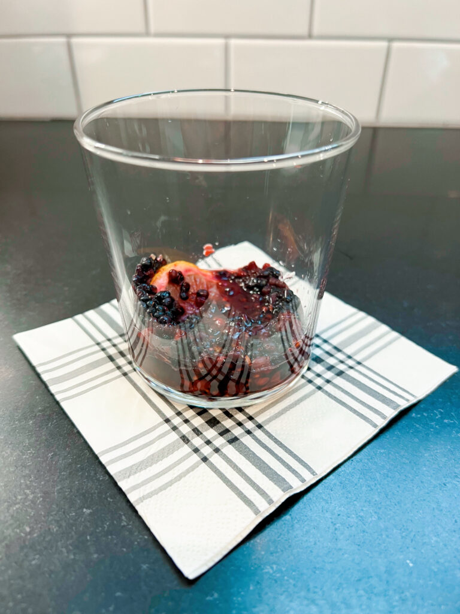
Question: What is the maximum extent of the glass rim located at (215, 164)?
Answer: 9.5 centimetres

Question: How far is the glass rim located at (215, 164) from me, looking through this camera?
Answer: 21.5 centimetres

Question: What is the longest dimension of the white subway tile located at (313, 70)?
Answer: 12.3 centimetres

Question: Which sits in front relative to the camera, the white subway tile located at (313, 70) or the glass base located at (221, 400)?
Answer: The glass base

